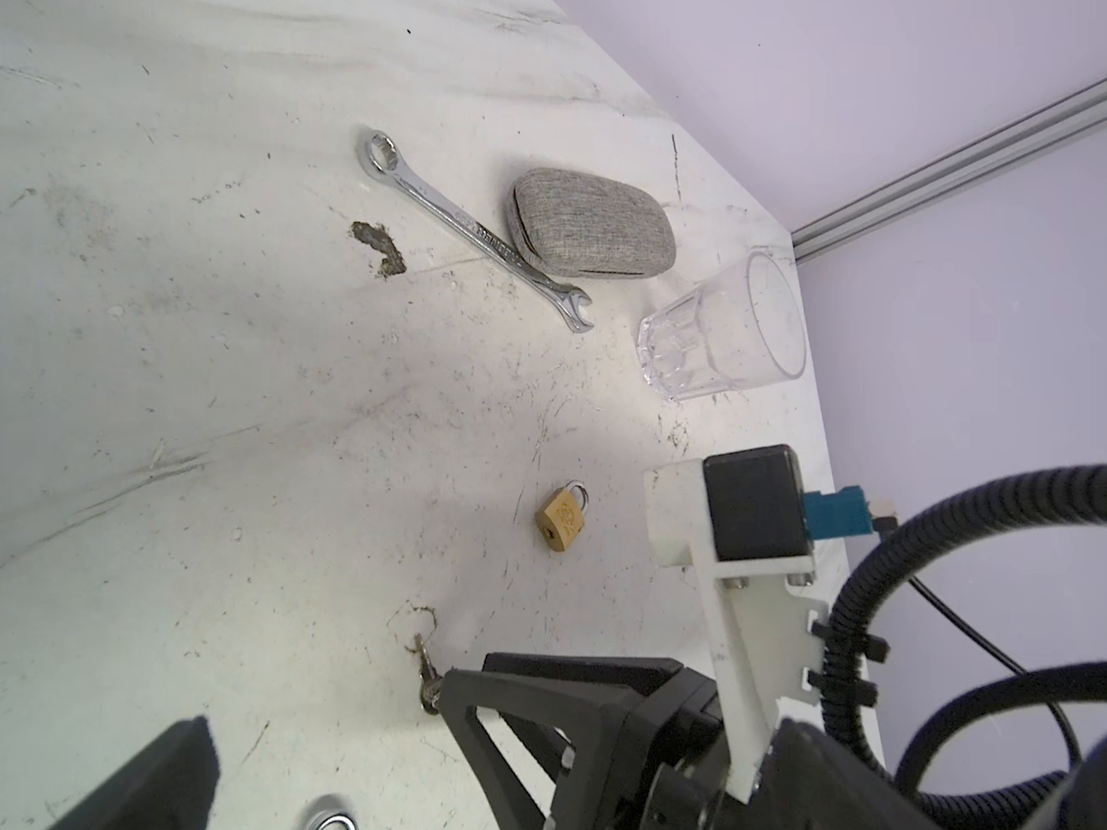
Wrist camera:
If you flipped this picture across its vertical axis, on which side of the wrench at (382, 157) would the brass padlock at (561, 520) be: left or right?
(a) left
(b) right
a
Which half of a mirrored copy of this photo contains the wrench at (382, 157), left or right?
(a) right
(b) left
a
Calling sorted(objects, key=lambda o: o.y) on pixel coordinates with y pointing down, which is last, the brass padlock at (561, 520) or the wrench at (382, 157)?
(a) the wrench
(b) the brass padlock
b
